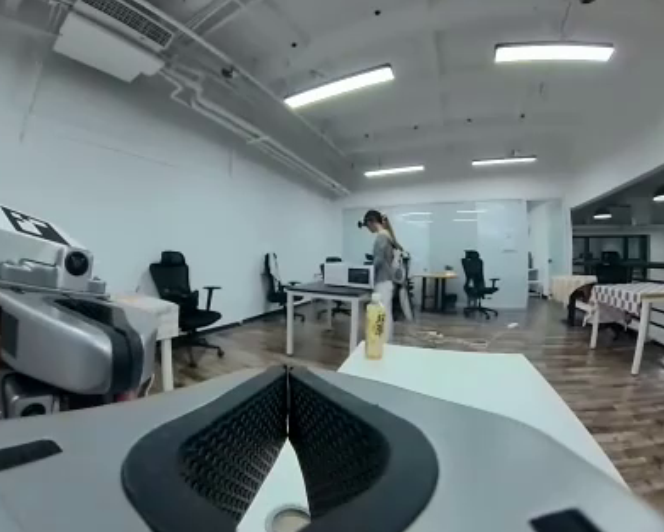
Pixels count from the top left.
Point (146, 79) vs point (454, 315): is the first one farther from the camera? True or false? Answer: false
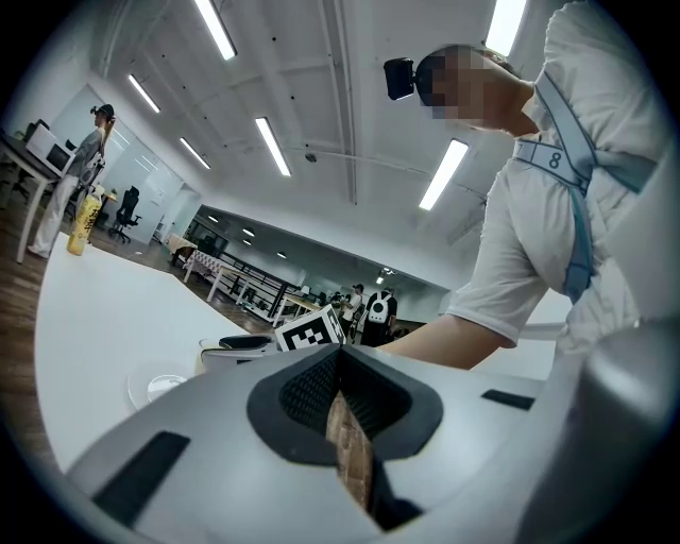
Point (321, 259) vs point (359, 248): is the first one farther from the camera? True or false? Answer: true
